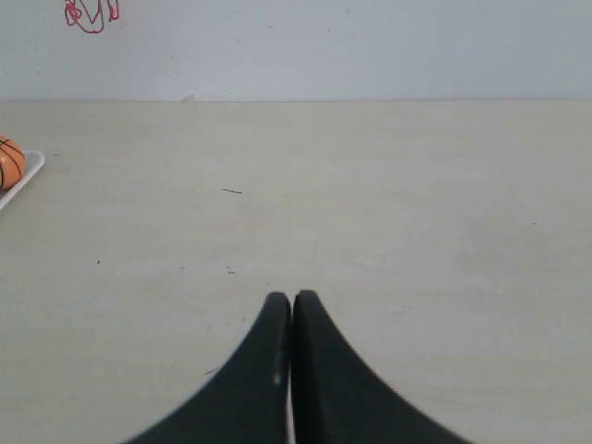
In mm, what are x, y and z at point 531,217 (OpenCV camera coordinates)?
(214, 13, 417)

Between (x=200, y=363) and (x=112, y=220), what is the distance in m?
0.197

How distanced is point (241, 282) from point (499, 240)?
0.221m

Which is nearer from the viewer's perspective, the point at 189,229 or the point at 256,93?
the point at 189,229

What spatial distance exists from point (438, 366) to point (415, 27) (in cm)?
45.4

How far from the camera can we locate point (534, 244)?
15.24 inches

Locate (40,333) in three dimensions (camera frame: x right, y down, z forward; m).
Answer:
(-0.182, 0.093, 0.330)

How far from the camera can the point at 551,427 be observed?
0.844 ft

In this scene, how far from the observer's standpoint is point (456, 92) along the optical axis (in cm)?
63.7

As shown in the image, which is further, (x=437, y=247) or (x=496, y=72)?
(x=496, y=72)

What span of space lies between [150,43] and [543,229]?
0.542 m

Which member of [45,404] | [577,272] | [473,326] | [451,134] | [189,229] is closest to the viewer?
[45,404]

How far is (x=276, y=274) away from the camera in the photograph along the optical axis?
1.211ft

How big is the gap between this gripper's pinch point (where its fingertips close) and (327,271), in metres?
0.252

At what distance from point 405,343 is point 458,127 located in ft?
1.144

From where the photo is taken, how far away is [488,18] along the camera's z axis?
58.3cm

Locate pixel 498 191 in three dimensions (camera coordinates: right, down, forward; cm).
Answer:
(20.1, -1.3, 45.5)

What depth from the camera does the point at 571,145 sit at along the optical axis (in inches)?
20.44

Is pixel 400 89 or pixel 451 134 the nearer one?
pixel 451 134

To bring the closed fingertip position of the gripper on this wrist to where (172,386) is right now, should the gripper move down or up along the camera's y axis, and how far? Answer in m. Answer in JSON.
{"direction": "down", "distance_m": 0.083}

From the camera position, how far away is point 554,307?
0.331 m

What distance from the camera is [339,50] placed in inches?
24.39

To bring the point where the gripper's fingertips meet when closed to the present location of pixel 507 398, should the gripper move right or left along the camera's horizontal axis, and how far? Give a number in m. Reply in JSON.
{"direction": "right", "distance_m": 0.127}

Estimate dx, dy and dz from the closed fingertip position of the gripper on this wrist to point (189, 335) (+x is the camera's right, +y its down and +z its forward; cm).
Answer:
(-7.4, 6.1, 20.3)

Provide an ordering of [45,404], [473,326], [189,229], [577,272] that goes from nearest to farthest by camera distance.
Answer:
[45,404]
[473,326]
[577,272]
[189,229]

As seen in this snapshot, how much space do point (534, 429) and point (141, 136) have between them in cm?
51.3

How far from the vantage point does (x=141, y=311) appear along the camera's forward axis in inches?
13.54
